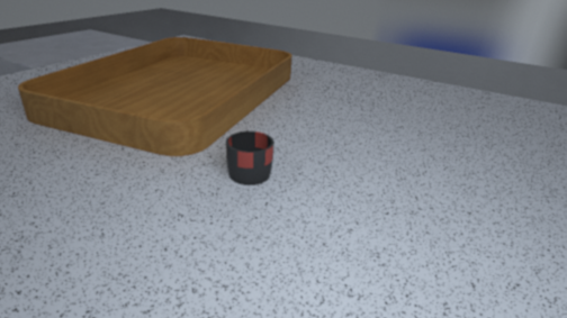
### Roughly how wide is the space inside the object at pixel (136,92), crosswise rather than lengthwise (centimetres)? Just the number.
24

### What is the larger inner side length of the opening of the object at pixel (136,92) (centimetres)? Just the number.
33

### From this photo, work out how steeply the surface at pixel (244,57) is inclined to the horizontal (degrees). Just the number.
89

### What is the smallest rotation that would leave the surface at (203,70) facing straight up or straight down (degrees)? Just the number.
0

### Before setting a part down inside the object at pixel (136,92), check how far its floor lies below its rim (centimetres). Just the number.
3

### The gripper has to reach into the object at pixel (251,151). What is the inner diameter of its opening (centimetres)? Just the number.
4

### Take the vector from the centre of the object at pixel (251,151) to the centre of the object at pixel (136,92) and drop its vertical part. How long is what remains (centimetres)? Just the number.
25

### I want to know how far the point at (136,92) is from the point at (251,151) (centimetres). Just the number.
25

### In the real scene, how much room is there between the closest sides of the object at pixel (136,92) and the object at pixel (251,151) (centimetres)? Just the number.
5

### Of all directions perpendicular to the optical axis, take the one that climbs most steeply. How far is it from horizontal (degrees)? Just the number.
61

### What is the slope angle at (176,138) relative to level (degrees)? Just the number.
90

